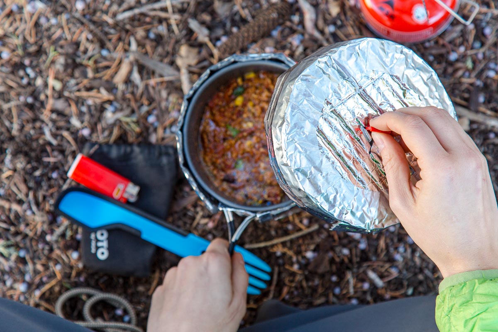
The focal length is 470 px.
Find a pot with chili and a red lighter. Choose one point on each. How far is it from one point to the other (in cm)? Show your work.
Pot with chili: pixel (232, 136), depth ≈ 44.2 cm
Red lighter: pixel (102, 179), depth ≈ 45.5 cm
Difference in the image plane ≈ 13.3 cm
Depth difference = 45.5 - 44.2 = 1.3 cm
Total distance = √(difference in the image plane² + depth difference²) = √(13.3² + 1.3²) = 13.4 cm
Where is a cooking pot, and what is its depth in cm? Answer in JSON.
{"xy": [194, 139], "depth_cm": 43.1}
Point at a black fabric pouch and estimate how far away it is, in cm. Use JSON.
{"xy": [149, 200], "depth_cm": 47.2}
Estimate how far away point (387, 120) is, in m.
0.32
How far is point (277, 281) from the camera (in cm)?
48.5
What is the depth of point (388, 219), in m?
0.35
